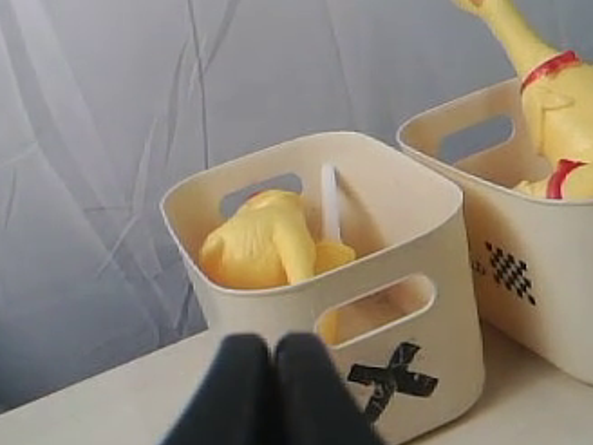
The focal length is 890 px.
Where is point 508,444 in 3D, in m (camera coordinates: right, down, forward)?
(0.132, 0.137, 0.573)

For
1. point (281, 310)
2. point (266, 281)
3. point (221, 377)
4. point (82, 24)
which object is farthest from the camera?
point (82, 24)

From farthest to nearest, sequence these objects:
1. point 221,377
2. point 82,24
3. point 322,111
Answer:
point 322,111
point 82,24
point 221,377

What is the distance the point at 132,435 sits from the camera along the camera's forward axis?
0.68 meters

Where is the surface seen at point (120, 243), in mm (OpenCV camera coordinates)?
(-180, 21, 903)

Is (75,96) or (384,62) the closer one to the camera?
(75,96)

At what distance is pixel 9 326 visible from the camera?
0.91 metres

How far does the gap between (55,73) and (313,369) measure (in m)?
0.77

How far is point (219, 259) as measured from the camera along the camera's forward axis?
0.64 m

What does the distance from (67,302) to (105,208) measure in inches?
4.33

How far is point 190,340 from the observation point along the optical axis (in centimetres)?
78.5

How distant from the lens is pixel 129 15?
822mm

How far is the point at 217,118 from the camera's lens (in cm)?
88.4

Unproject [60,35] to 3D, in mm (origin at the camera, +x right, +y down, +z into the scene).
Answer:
(-219, -173, 809)

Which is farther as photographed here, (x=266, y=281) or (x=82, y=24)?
(x=82, y=24)

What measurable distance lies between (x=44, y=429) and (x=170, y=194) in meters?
0.21

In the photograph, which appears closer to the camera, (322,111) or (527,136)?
(527,136)

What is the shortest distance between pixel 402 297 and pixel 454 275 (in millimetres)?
203

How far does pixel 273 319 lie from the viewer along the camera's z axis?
1.754ft

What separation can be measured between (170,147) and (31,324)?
0.23 meters

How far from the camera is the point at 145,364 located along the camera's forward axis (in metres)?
0.77

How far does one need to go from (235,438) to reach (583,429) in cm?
52.6

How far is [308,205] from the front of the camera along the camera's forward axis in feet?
2.52
